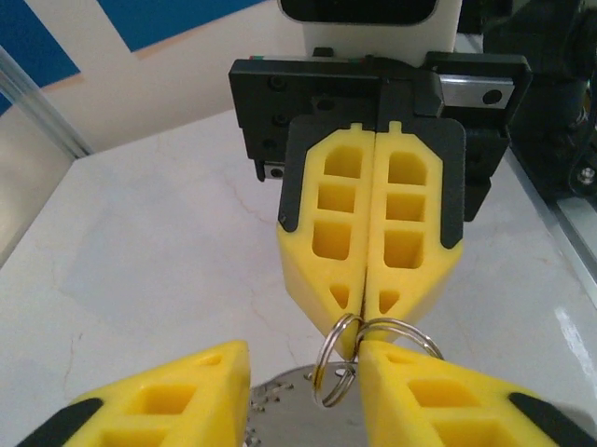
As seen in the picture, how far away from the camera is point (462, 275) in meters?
0.30

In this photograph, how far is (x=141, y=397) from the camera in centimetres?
6.7

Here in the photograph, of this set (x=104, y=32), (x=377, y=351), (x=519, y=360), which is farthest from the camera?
(x=104, y=32)

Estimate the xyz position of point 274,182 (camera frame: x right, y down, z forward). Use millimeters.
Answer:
(-31, -52, 465)

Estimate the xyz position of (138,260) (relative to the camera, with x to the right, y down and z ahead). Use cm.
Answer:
(-19.9, 4.6, 45.4)

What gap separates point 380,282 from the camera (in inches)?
3.75

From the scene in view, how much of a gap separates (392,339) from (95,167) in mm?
716

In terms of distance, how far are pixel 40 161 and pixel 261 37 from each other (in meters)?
0.48

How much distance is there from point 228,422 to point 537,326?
26.3 cm

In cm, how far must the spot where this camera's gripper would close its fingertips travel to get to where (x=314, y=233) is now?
3.3

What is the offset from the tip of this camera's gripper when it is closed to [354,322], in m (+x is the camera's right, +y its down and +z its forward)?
(0.013, -0.009, 0.001)

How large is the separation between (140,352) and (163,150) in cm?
37.4

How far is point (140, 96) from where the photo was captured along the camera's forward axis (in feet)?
2.27

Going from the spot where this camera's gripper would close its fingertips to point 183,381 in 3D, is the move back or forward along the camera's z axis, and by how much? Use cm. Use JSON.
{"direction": "back", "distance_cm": 2.2}

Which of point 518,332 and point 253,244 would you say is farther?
point 253,244

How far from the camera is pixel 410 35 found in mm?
118

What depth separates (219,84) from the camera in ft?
2.21

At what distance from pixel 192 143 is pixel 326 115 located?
1.744 feet

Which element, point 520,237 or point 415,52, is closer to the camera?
point 415,52

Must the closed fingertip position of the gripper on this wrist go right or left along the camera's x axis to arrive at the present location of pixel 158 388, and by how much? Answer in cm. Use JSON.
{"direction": "left", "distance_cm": 2.9}

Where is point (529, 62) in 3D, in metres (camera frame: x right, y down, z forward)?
(0.187, -0.130, 0.295)

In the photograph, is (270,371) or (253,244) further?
(253,244)

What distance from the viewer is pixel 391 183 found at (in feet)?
0.34

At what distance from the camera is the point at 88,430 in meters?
0.06

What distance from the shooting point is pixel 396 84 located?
0.12 m

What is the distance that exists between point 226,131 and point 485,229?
1.383ft

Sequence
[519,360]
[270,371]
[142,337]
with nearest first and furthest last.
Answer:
[519,360], [270,371], [142,337]
